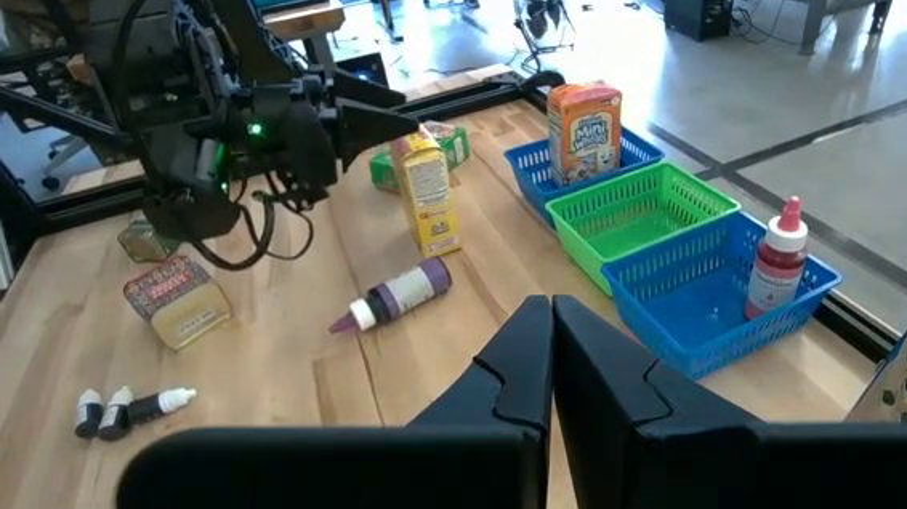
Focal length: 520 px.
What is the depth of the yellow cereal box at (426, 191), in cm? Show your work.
Real size ≈ 4.7 cm
Opposite edges: (402, 197), (449, 187)
Apparent size = √((449 − 402)² + (197 − 187)²) = 48 px
Depth = focal length × real size ÷ apparent size = 520 × 4.7 ÷ 48 = 50.9 cm
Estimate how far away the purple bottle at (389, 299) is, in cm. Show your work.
Real size ≈ 12.0 cm
Opposite edges: (330, 331), (448, 269)
Apparent size = √((448 − 330)² + (331 − 269)²) = 133 px
Depth = focal length × real size ÷ apparent size = 520 × 12.0 ÷ 133 = 46.9 cm
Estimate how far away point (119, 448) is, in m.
0.408
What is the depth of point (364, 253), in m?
0.580
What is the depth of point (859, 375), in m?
0.390
